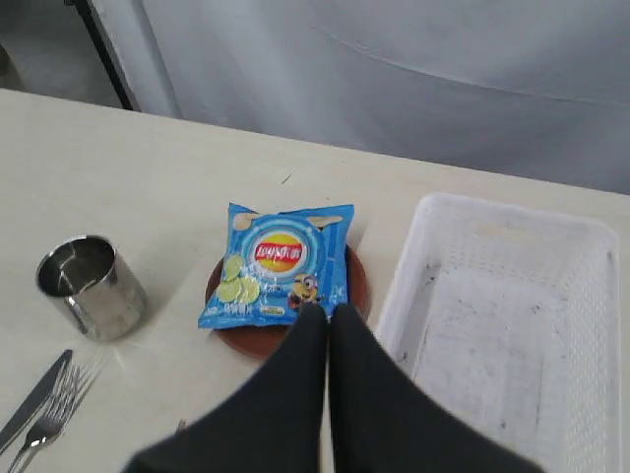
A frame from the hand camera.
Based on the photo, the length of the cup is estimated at 3.8in.
